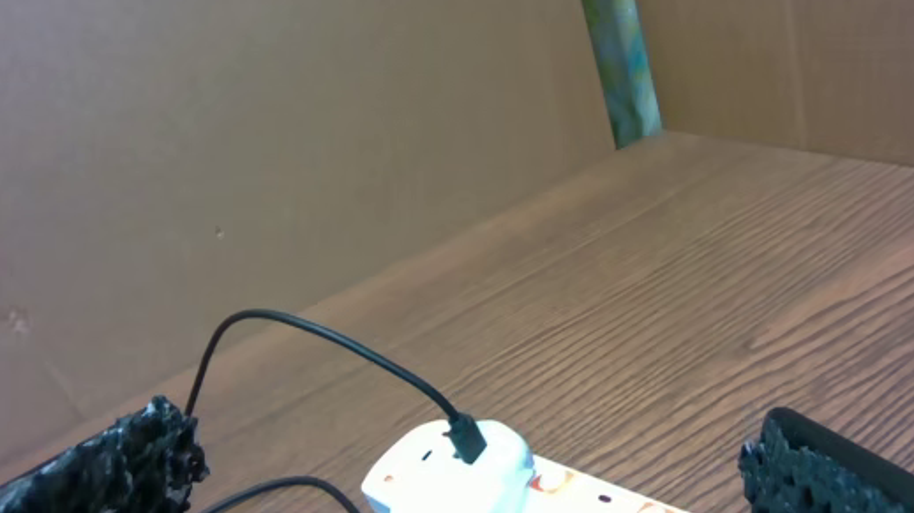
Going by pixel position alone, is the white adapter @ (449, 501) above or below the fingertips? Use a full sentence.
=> The white adapter @ (449, 501) appears below the fingertips in the image.
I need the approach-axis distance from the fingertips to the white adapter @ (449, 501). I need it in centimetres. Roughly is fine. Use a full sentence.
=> Moving straight along its axis, the tool tip reaches the level of the white adapter @ (449, 501) after 11 centimetres.
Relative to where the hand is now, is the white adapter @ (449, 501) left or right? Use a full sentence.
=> In this image, the white adapter @ (449, 501) sits on the gripper's left.
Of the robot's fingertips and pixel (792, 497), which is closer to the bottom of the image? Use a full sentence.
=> Pixel (792, 497) is closer to the bottom edge than the robot's fingertips.
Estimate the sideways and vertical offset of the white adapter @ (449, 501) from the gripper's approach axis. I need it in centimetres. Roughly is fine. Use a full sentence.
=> The sideways and vertical offset from the gripper's axis to the white adapter @ (449, 501) is 2 centimetres left and 15 centimetres down.
